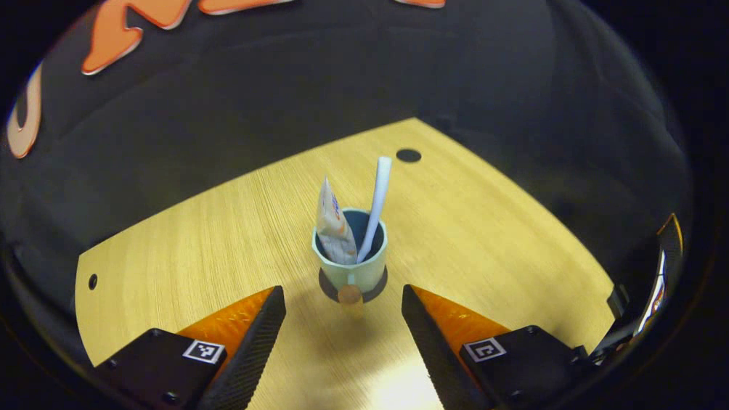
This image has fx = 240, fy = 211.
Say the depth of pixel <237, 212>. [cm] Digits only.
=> 44.2
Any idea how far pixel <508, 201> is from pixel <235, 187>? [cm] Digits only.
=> 63.8
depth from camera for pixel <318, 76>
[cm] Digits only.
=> 38.9
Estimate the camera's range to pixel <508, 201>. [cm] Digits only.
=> 45.8
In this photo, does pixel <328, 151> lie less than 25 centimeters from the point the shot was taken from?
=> No
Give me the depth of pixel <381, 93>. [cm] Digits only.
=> 49.6
